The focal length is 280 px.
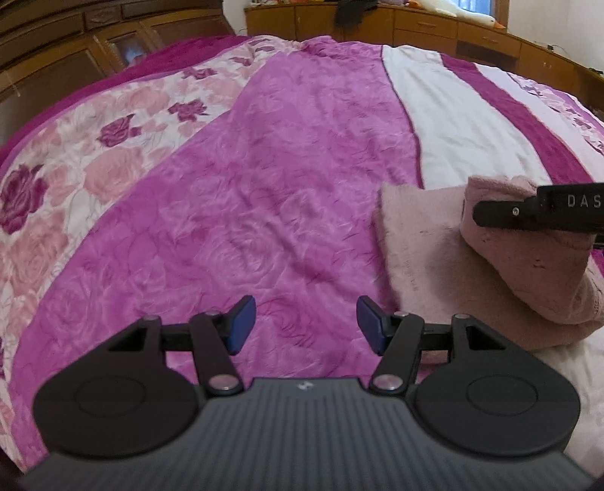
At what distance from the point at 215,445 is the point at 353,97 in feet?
2.149

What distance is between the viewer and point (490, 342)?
71 mm

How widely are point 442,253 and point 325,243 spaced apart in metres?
0.118

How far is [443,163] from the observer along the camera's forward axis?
0.386 meters

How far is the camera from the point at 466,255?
24.8cm

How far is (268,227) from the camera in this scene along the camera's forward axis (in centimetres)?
29.5

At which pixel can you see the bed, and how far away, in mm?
(264, 188), 343 mm

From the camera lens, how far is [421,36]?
168.3 cm

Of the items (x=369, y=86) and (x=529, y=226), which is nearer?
(x=529, y=226)

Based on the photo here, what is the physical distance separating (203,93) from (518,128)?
76.0cm

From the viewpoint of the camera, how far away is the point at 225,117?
1.676ft

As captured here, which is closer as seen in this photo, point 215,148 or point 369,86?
point 215,148

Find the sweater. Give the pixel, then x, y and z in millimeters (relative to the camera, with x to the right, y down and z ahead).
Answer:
[422, 241], at (117, 9, 267)

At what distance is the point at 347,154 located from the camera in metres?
0.409

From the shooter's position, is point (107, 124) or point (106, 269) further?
point (107, 124)

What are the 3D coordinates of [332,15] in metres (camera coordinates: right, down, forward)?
(0.203, -1.704, 1.704)

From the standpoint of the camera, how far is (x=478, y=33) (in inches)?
59.83

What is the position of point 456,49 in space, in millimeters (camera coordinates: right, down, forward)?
(1228, -1500, 1674)

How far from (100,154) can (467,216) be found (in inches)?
20.33
